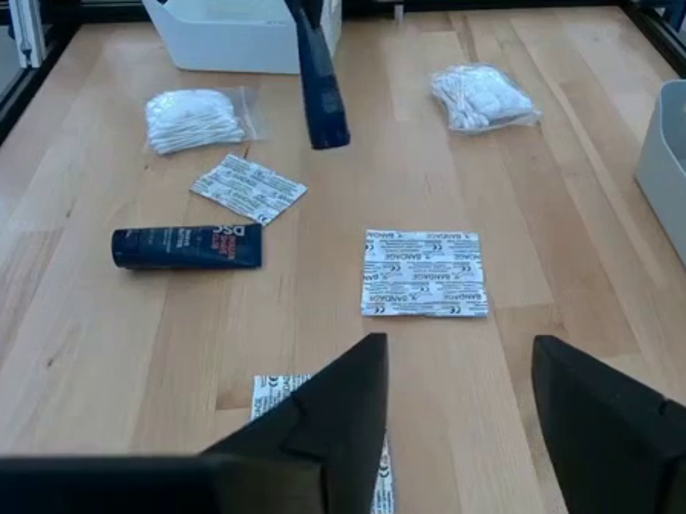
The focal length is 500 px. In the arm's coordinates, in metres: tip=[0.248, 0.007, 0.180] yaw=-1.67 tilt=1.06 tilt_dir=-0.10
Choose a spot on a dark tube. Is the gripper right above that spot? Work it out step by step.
Dark tube: at (187, 247)
Going straight down, the gripper lands: below the image
Offset right in the image ≈ -0.180 m
Offset up in the image ≈ 0.195 m
Image right, in the arm's axes = (cos(yaw), sin(yaw)) = (cos(-1.67), sin(-1.67)) = (-0.099, -0.995)
Image up, in the arm's axes = (-sin(yaw), cos(yaw)) = (0.995, -0.099)
Move = offset right × image right + offset up × image up = -0.180 × (-0.099, -0.995) + 0.195 × (0.995, -0.099) = (0.212, 0.160) m
Goal = tip + move = (0.248, 0.007) + (0.212, 0.160) = (0.460, 0.167) m
Distance to move = √(0.212² + 0.160²) = 0.266 m
Lined up (within 0.02 m)? 0.266 ≥ 0.02, so no
